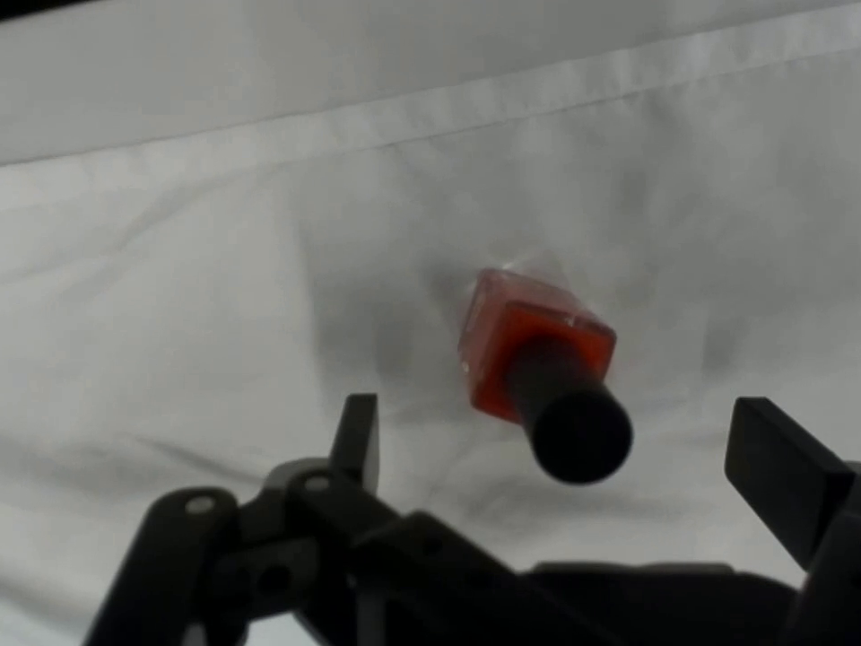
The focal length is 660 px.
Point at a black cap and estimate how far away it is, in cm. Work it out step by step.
Location: (574, 418)
Endpoints: (529, 440), (601, 383)
Size in pixels = sqrt((601 - 529)**2 + (440 - 383)**2) = 92 px
Real size ~ 1.6 cm
Distance from the camera = focal length * real size / size in pixels = 660 * 1.6 / 92 = 11.5 cm
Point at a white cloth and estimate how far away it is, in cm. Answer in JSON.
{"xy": [135, 303], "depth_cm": 18.3}
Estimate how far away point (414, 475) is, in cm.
19.9
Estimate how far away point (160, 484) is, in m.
0.197
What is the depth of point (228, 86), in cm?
17.0
